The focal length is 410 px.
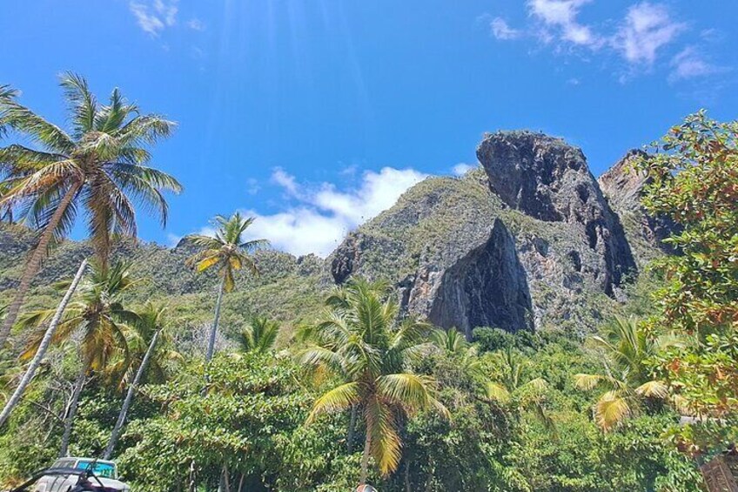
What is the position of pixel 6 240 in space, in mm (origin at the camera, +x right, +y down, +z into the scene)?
(-58073, -837, 66250)

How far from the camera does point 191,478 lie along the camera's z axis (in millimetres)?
12859

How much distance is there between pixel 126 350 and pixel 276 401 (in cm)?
814

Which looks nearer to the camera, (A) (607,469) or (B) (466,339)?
(A) (607,469)

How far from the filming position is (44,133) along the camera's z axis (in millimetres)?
11328

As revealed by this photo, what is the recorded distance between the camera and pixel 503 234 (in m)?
60.7

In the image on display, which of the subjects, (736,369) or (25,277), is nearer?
(736,369)

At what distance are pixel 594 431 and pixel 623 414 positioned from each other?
3026mm

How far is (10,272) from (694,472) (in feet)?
235

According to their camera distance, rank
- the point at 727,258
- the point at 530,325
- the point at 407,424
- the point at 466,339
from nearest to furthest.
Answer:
the point at 727,258
the point at 407,424
the point at 466,339
the point at 530,325

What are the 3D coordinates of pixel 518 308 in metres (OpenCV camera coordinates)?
(21.71, 9.12, 60.16)

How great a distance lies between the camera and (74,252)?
68.3m

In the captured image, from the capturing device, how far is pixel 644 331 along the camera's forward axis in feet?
23.1

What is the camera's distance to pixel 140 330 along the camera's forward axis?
668 inches

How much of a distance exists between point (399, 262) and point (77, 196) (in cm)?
4404

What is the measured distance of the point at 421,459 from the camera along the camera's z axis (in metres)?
16.0

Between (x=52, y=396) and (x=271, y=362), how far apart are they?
36.9ft

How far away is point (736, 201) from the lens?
6.17 m

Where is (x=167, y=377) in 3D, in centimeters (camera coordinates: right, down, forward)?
(-936, 610, 1920)

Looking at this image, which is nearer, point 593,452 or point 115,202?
point 115,202

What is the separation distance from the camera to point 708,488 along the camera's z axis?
6.26m

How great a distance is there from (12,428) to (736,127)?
2344 cm

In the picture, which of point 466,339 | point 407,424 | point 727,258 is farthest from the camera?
point 466,339
